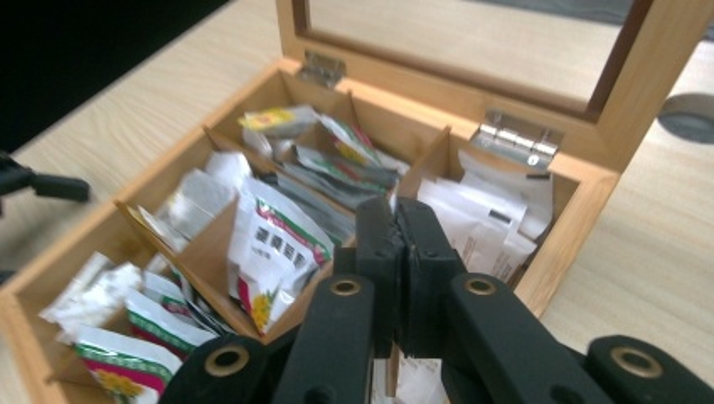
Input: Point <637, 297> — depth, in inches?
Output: I'd say 7.7 in.
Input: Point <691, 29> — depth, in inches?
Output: I'd say 4.8 in.
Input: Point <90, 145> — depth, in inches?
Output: I'd say 15.5 in.
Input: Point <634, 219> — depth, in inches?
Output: I'd say 8.6 in.
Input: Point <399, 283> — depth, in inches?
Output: I'd say 3.3 in.
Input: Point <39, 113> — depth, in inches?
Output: I'd say 21.6 in.
